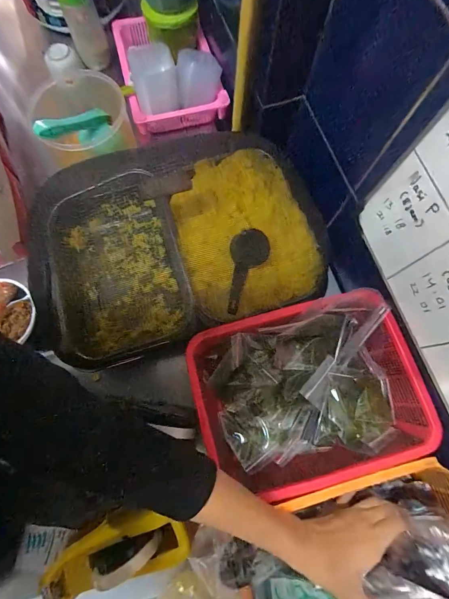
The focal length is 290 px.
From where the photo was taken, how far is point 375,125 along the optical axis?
532mm

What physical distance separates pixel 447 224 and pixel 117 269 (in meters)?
0.464

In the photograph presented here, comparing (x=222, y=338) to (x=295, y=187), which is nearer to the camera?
(x=222, y=338)

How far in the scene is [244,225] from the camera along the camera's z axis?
1.489 ft

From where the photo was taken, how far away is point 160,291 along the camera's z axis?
0.486 m

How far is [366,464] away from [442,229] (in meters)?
0.289

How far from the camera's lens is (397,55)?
0.442 meters

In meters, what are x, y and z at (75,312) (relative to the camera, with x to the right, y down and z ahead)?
(-0.255, 0.022, 0.475)

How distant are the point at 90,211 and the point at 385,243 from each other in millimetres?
476

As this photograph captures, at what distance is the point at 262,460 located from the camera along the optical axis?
42.8cm

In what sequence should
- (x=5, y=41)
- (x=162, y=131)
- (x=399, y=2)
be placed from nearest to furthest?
1. (x=399, y=2)
2. (x=162, y=131)
3. (x=5, y=41)

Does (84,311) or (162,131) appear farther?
(162,131)

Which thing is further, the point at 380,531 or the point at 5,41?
the point at 5,41

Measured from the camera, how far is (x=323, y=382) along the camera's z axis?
42.6cm

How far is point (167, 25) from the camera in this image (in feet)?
2.013

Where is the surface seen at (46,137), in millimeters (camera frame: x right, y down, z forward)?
(-288, -261, 447)

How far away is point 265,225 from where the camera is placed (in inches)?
17.88

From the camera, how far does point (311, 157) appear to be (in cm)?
58.6

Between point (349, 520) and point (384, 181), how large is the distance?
39.9 centimetres

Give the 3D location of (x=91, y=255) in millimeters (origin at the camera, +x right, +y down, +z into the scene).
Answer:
(-245, -81, 513)

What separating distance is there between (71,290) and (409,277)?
504 mm

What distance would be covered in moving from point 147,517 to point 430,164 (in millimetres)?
508

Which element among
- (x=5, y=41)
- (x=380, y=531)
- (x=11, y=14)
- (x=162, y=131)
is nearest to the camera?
(x=380, y=531)
